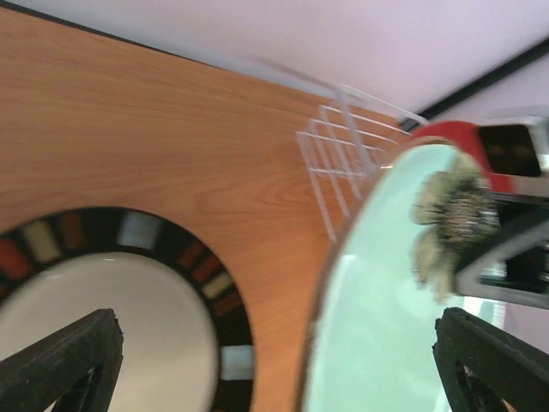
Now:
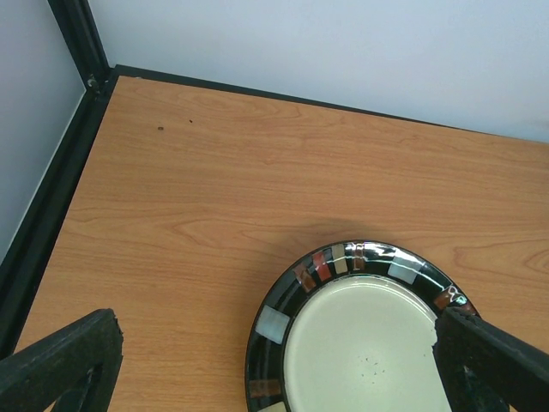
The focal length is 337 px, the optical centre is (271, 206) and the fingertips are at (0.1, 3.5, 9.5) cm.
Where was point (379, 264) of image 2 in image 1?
[106, 235]
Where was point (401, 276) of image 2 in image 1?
[137, 244]
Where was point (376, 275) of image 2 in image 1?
[104, 250]
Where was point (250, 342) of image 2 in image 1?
out of view
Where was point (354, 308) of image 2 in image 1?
[79, 300]
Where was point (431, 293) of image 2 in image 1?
[173, 254]
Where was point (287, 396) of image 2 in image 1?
out of view
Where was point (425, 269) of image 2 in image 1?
[164, 228]
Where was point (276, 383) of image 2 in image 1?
out of view
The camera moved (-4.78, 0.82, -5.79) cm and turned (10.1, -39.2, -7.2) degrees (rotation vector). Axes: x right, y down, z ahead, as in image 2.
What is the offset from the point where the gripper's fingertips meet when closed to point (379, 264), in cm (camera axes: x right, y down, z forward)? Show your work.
Match in image 1: (106, 235)
Lens distortion: small
Without the rotation = (106, 235) rotated by (-10.1, 39.2, 7.2) degrees = (342, 288)
Parallax in x = 342 − 379 = -37 px
Pixels from centre = 342 − 271 = 71 px
Depth = (focal length × move right − pixels from centre × move ahead) / parallax = (337 × (-4.78) − 71 × (-5.79)) / (-37) = (-1610.86 − (-411.09)) / (-37) = -1199.77 / (-37) = 32.4 cm
Right of the camera = (x − centre x) × depth / focal length = (379 − 271) × 32.4 / 337 = 10.4 cm
Down from the camera = (y − centre y) × depth / focal length = (264 − 206) × 32.4 / 337 = 5.6 cm
Offset = (right, down, depth) − fingertips = (10.4, 5.6, 32.4) − (0.1, 3.5, 9.5) = (10.3, 2.1, 22.9) cm
Between the fingers? no
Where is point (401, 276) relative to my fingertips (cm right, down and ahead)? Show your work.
Match in image 1: (137, 244)
Lens distortion: small
Without the rotation = (137, 244) rotated by (-10.1, 39.2, 7.2) degrees = (369, 304)
Parallax in x = 369 − 401 = -32 px
Pixels from centre = 369 − 271 = 98 px
Depth = (focal length × move right − pixels from centre × move ahead) / parallax = (337 × (-4.78) − 98 × (-5.79)) / (-32) = (-1610.86 − (-567.42)) / (-32) = -1043.44 / (-32) = 32.6 cm
Right of the camera = (x − centre x) × depth / focal length = (401 − 271) × 32.6 / 337 = 12.6 cm
Down from the camera = (y − centre y) × depth / focal length = (276 − 206) × 32.6 / 337 = 6.8 cm
Offset = (right, down, depth) − fingertips = (12.6, 6.8, 32.6) − (0.1, 3.5, 9.5) = (12.5, 3.3, 23.1) cm
Between the fingers? no
